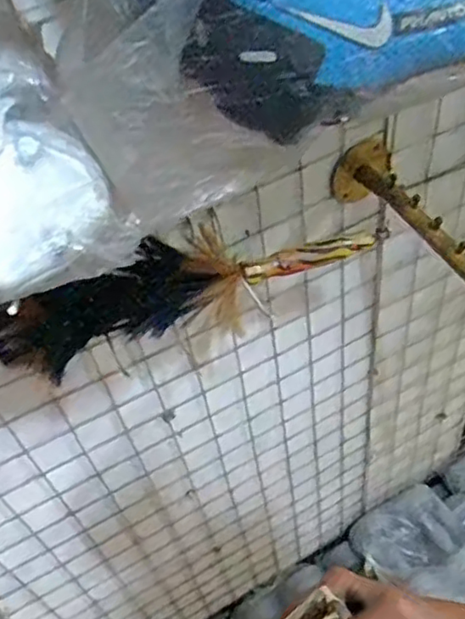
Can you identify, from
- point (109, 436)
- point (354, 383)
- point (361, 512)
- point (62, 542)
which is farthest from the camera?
point (361, 512)

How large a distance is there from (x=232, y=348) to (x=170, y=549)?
1.360ft

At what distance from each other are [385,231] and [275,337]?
178 millimetres

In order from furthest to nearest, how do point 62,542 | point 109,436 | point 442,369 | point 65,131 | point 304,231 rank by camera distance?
point 442,369 > point 62,542 > point 109,436 > point 304,231 > point 65,131

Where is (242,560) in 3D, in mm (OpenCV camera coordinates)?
(18, 451, 1135)

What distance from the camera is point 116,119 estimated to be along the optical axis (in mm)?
306

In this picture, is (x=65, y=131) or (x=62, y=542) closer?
(x=65, y=131)

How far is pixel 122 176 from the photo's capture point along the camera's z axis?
32.4 centimetres

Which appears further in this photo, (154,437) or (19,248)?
(154,437)

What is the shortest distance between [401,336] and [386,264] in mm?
166

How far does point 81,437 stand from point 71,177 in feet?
1.487

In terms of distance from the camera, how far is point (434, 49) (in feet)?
1.092

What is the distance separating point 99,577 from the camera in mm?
929

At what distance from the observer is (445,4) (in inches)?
12.73

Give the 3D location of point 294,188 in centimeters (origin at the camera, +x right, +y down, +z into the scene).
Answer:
(6.0, -11.7, 62.2)

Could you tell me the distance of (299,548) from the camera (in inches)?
47.43

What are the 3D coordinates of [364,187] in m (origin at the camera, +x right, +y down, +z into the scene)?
(0.135, -0.124, 0.649)

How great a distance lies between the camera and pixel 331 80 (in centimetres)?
30.8

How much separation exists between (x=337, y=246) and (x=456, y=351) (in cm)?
55.2

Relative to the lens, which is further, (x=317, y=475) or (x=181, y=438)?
(x=317, y=475)

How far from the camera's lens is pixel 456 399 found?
3.741 feet

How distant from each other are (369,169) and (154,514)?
1.824 ft

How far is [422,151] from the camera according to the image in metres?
0.665
